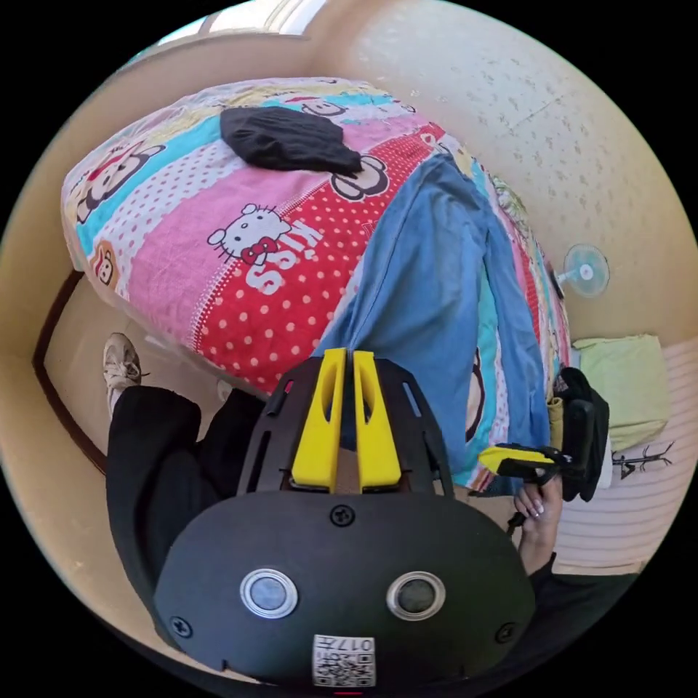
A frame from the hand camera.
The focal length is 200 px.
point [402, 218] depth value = 31.4 centimeters
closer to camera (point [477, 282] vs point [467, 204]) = Point [477, 282]
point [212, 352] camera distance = 22.1 centimeters
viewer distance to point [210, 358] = 22.9 centimeters
